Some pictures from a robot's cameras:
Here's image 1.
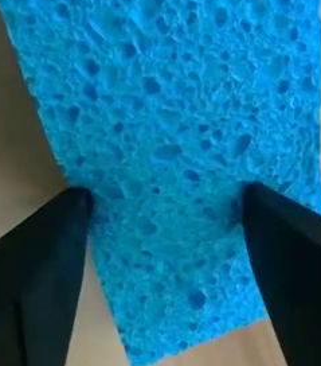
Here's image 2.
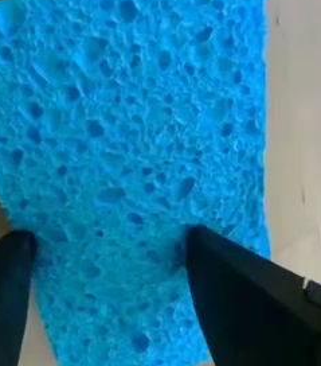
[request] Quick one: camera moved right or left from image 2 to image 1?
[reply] left
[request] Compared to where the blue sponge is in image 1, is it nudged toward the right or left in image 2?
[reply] left
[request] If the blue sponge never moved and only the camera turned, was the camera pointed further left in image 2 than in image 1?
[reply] no
